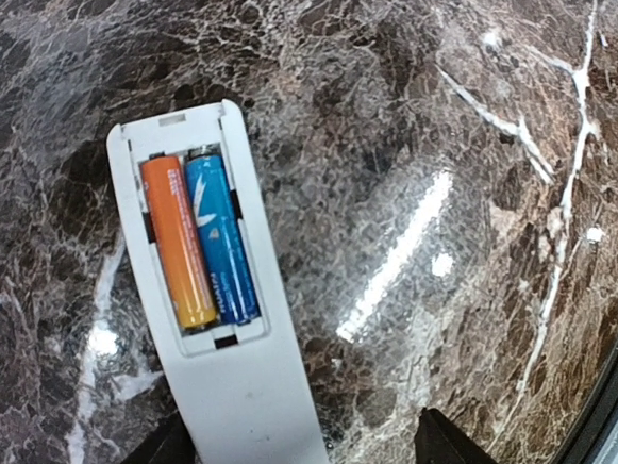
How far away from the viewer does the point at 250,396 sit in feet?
0.280

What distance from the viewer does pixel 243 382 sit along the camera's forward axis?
8.5cm

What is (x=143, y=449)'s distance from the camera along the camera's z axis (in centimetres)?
6.6

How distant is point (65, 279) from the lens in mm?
94

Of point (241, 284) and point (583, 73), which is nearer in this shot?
point (241, 284)

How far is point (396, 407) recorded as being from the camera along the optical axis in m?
0.119

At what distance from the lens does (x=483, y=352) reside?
12.8 centimetres

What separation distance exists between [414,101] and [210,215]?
3.26 inches

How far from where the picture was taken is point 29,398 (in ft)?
0.294

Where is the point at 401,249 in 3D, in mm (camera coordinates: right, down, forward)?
(31, 6, 119)

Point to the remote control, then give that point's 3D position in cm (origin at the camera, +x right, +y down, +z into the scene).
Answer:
(245, 408), at (-1.6, 4.5, 8.5)

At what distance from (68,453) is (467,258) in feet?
0.531

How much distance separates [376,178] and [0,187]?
125mm

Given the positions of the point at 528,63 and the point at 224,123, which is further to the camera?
the point at 528,63

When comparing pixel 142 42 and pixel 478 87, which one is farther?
pixel 478 87

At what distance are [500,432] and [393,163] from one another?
0.420 feet

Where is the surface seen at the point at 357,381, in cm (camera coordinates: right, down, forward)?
(1.7, 5.0, 11.6)

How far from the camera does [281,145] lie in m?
0.110
